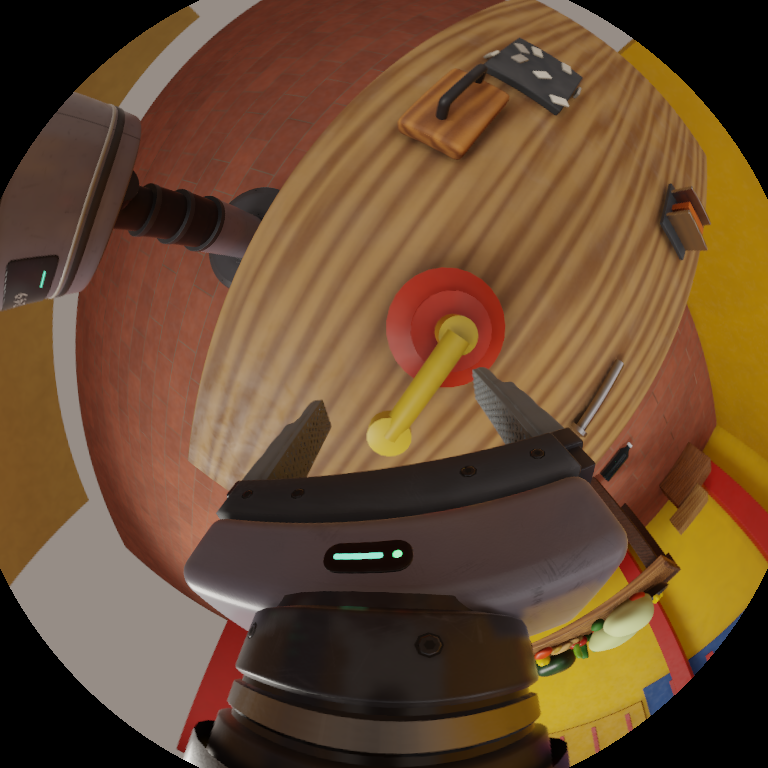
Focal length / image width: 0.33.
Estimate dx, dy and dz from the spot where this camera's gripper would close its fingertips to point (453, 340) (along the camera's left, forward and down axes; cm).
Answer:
(-3.7, -1.4, -4.1)

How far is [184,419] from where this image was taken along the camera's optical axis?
51.83 inches

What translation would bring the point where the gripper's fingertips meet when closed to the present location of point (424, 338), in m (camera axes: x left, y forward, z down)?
(-0.022, 0.018, -0.048)

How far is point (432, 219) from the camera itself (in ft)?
0.738

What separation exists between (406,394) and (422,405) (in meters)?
0.014

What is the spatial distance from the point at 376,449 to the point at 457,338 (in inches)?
4.24

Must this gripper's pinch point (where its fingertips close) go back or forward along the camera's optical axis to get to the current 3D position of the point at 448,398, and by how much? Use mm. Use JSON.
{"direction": "forward", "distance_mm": 103}

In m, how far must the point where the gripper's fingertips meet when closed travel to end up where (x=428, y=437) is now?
0.139

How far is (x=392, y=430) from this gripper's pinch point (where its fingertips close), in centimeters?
2.7

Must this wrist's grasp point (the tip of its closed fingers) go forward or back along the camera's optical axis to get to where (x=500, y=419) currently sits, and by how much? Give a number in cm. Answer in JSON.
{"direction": "back", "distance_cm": 6.2}

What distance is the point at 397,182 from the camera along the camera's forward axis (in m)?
0.213

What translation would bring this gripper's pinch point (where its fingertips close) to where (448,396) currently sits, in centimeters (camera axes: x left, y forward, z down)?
(-6.3, 10.2, 0.3)

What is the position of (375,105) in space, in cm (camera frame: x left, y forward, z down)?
(1.0, 17.4, -33.0)

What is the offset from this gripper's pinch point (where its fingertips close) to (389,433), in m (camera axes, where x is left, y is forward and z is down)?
(0.007, 0.011, 0.027)

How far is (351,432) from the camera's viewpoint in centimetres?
30.9

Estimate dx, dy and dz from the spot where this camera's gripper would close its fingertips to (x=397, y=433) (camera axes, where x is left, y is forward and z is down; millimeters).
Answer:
(0, 11, 27)

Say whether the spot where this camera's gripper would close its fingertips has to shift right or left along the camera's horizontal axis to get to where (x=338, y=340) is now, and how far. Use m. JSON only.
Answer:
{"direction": "left", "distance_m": 0.060}

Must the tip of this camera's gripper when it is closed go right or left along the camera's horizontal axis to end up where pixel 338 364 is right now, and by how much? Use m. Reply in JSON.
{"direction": "left", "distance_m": 0.061}

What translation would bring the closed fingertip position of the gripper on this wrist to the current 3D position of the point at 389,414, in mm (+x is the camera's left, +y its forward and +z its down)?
(7, 15, 13)
